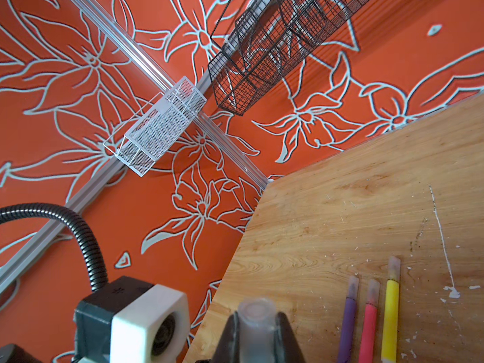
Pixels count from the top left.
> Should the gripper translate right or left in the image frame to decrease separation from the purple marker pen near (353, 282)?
Right
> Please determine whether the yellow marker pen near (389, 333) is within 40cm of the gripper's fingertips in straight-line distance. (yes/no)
Yes
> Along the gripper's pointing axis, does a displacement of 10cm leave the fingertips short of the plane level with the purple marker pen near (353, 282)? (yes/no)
Yes
